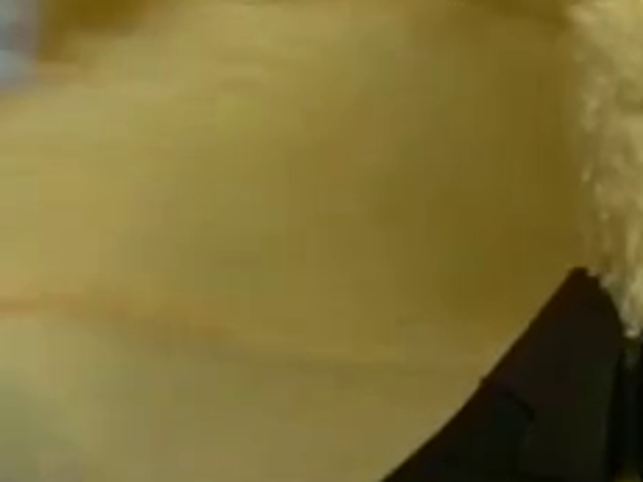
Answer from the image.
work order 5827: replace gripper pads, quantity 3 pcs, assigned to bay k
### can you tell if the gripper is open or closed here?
can't tell from this view

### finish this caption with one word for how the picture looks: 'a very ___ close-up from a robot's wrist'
blurry

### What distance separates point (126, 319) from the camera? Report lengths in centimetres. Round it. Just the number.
20

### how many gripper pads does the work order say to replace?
it says to replace 3 pcs.

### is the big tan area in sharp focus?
no, it's soft and blurry with hardly any detail.

